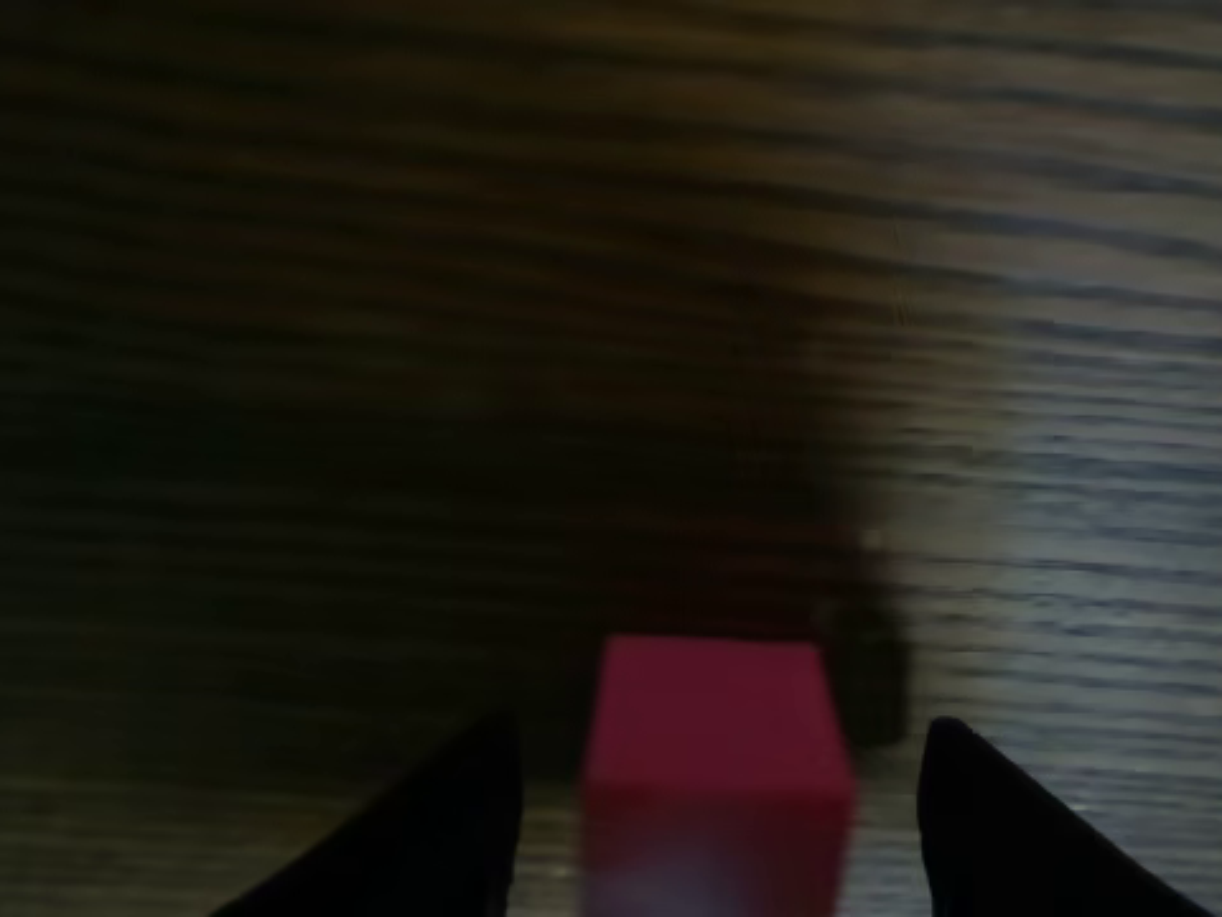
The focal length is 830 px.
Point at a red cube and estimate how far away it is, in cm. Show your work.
Location: (719, 775)
Opposite edges: (586, 776), (849, 776)
Apparent size = 849 − 586 = 263 px
True size ≈ 2.5 cm
Distance = focal length × true size / apparent size = 830 × 2.5 / 263 = 7.9 cm
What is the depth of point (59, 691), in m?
0.103
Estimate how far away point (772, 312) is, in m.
0.091
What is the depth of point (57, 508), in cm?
9.6
